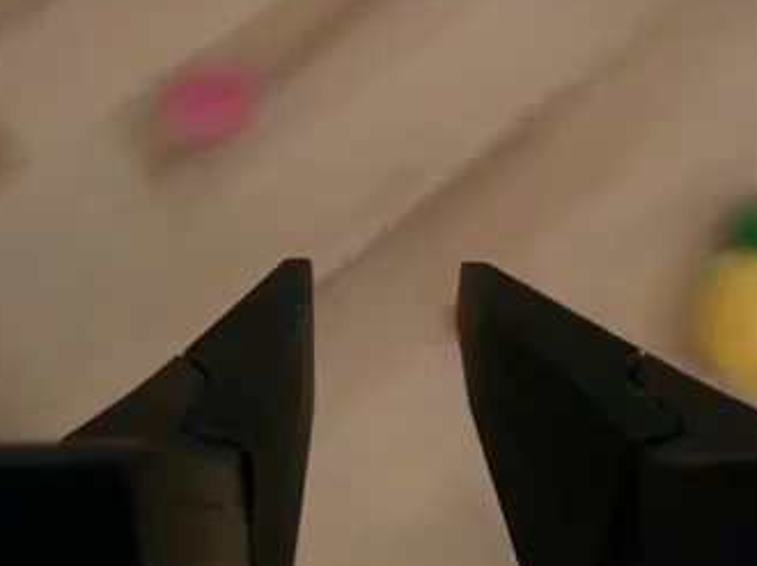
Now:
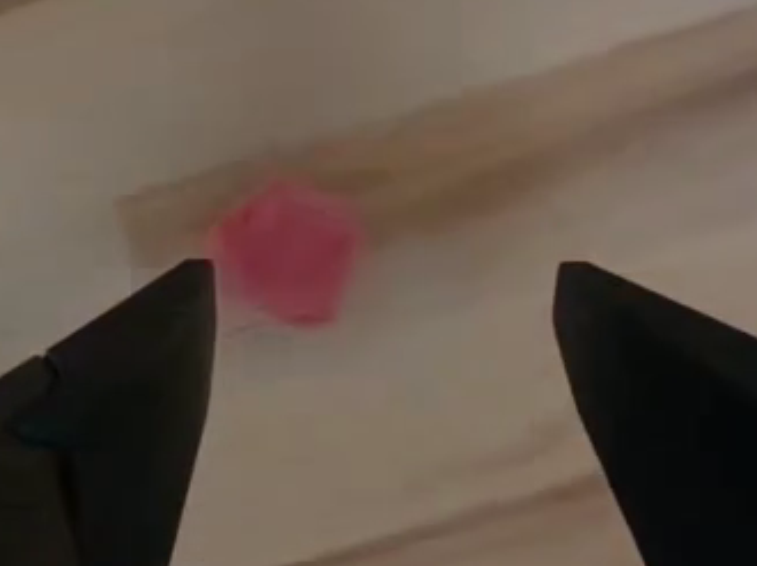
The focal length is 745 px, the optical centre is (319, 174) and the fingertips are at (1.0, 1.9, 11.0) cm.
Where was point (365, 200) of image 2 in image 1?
[246, 50]
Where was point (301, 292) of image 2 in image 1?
[222, 111]
